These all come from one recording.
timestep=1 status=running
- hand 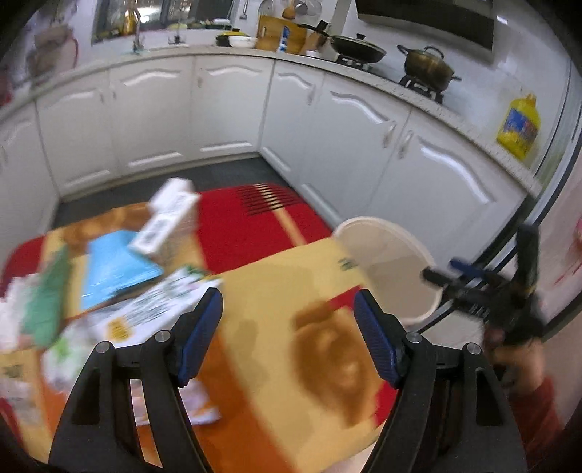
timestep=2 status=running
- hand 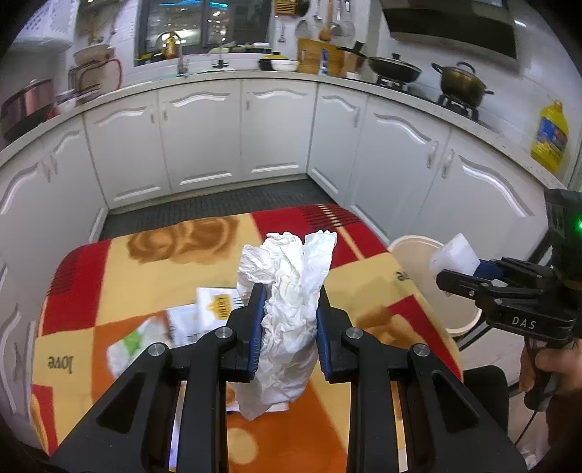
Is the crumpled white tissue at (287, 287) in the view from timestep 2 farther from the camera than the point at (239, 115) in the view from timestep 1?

no

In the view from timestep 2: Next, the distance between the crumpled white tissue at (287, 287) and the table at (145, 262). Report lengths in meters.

0.264 metres

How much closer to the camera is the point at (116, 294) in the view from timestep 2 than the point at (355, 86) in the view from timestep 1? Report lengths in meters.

0.452 metres

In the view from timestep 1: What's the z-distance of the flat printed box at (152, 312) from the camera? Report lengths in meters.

0.146 metres

